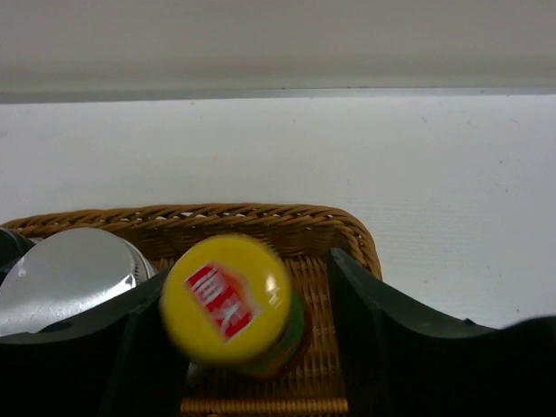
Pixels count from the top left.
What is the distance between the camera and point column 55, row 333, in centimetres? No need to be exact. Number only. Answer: 7
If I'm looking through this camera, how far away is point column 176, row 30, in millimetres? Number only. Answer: 359
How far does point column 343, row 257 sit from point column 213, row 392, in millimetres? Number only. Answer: 165
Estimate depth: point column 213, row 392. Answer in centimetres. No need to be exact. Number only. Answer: 24
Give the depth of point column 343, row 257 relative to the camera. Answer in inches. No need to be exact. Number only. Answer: 5
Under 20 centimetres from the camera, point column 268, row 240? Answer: No.
